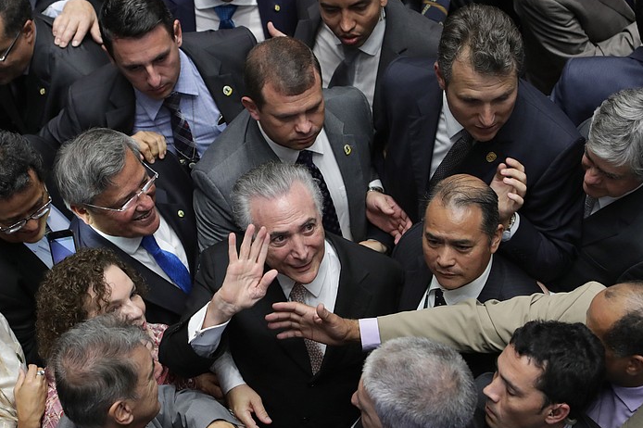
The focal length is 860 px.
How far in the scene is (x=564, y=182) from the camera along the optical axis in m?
3.59

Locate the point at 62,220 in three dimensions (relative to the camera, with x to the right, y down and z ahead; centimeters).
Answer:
(-124, 3, 413)

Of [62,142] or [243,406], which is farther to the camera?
[62,142]

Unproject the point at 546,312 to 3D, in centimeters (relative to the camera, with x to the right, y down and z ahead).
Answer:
(82, 36, 317)

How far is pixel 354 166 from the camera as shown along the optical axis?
4002mm

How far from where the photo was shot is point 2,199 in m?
3.62

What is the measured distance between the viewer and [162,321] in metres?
3.74

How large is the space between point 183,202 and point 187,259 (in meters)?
0.29

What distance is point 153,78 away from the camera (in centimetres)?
408

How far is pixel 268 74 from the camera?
12.1ft

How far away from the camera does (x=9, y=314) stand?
3763mm

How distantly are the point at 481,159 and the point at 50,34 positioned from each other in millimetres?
2495

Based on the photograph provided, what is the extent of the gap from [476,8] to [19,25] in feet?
7.81

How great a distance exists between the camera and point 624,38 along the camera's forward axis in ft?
14.3

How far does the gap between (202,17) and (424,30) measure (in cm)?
128

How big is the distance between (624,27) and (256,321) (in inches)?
100

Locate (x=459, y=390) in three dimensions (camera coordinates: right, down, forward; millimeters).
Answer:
(441, 566, 2768)

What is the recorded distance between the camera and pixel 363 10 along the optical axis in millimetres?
4190

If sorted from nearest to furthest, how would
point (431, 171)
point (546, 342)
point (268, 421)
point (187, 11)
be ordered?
point (546, 342) → point (268, 421) → point (431, 171) → point (187, 11)

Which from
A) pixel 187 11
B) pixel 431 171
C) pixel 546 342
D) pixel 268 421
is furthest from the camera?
pixel 187 11

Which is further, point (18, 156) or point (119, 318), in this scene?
point (18, 156)

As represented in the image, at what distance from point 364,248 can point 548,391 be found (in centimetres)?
108

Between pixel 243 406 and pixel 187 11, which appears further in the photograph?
pixel 187 11
